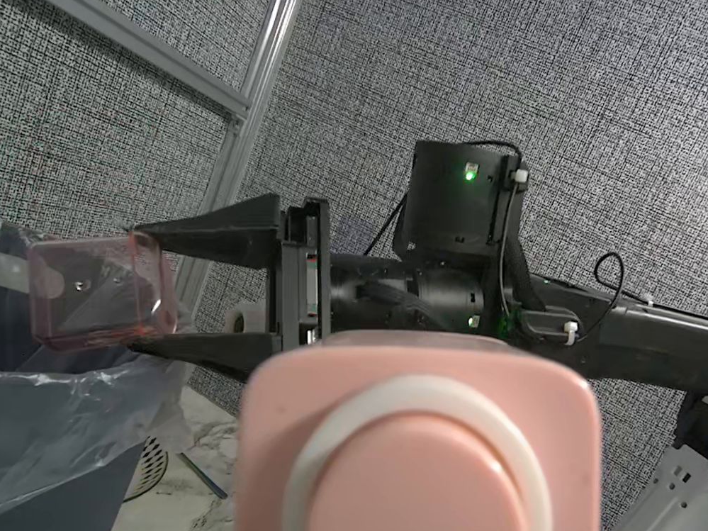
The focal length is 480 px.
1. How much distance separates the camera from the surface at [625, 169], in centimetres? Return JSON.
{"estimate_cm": 65.9}
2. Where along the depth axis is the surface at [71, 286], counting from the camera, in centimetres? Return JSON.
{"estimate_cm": 23.7}
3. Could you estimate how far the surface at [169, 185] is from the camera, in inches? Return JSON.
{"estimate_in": 32.0}
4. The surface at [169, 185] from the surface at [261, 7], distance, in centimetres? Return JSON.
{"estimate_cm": 30.7}
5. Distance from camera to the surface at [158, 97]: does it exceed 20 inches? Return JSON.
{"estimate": true}
